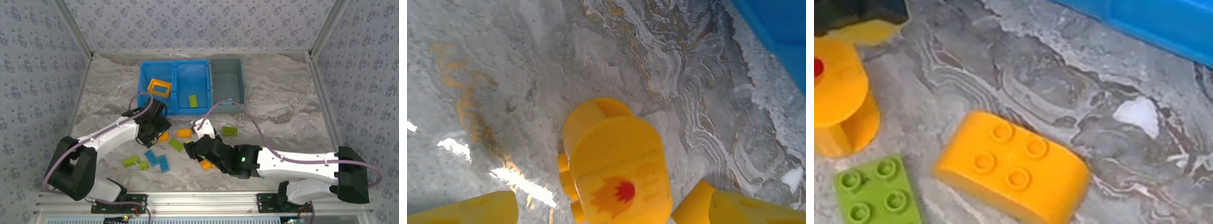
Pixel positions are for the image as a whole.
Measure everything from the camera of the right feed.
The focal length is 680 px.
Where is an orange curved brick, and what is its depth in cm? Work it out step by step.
Pixel: (1014, 172)
Endpoints: (953, 137), (1079, 202)
Span in pixels = sqrt((1079 - 953)**2 + (202 - 137)**2) = 142 px
Real span ~ 6.0 cm
Depth = focal length * real span / span in pixels = 680 * 6.0 / 142 = 28.7 cm
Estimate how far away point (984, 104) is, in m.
0.320
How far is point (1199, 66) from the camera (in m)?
0.321
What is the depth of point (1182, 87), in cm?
31.6
